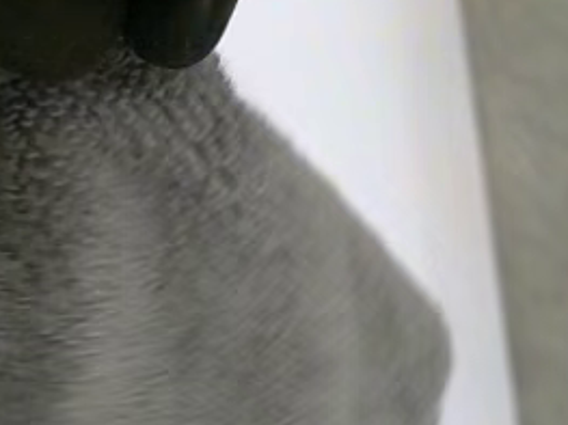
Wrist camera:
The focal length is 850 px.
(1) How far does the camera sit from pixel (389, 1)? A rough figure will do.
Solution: Roughly 58 cm from the viewpoint.
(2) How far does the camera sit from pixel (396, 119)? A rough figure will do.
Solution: Roughly 54 cm from the viewpoint.
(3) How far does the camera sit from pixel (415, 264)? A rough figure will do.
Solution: Roughly 51 cm from the viewpoint.
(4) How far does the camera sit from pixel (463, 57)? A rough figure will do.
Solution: Roughly 75 cm from the viewpoint.
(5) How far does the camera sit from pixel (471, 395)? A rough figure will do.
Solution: Roughly 57 cm from the viewpoint.
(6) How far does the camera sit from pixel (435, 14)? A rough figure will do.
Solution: Roughly 70 cm from the viewpoint.
